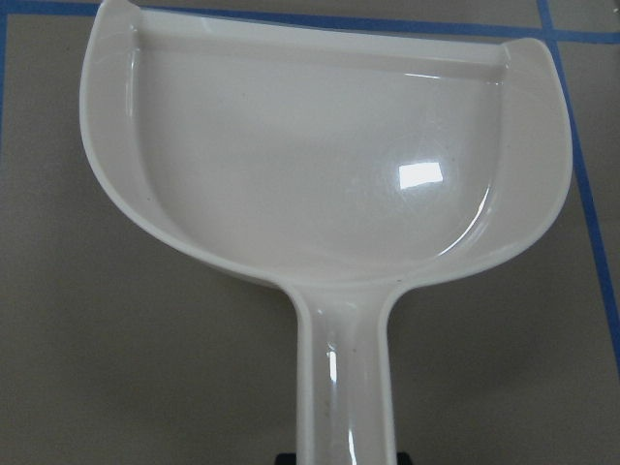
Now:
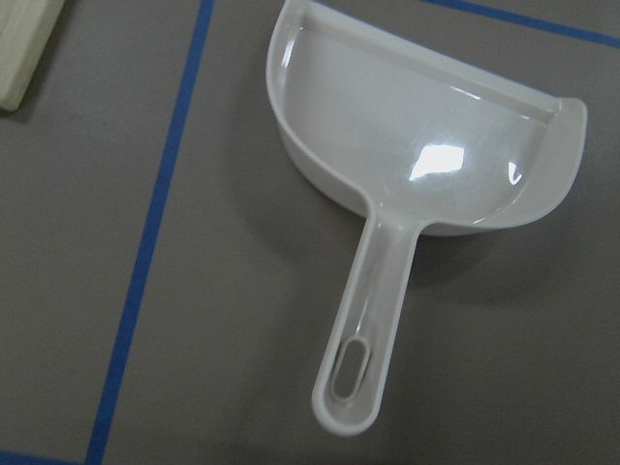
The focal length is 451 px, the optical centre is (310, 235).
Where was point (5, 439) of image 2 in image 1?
out of view
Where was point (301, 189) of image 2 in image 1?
[171, 289]
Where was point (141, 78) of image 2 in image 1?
out of view
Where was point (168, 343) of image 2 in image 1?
out of view
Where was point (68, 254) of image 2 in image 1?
out of view
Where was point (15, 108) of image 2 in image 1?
out of view
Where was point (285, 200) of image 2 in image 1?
[153, 308]
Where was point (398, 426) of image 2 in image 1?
out of view
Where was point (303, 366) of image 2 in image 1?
out of view
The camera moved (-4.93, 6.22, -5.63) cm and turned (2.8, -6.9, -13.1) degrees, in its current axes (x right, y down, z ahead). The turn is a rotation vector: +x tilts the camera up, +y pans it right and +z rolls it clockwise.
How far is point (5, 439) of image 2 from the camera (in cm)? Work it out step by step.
Match in image 1: out of view, so can't triangulate
Depth by eye ~ 26.9 cm
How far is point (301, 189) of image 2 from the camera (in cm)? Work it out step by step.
Match in image 1: (171, 289)
Lens distortion: small
Corrected for the turn = (171, 289) rotated by (-2.8, 6.9, 13.1) degrees = (217, 283)
Shift in y = 283 - 189 = 94 px
Pixels from centre = 283 - 235 = 48 px
Depth = (focal length * move down - pixels from centre * move ahead) / shift = (451 * 6.22 - 48 * (-5.63)) / 94 = (2805.22 - (-270.24)) / 94 = 3075.46 / 94 = 32.7 cm
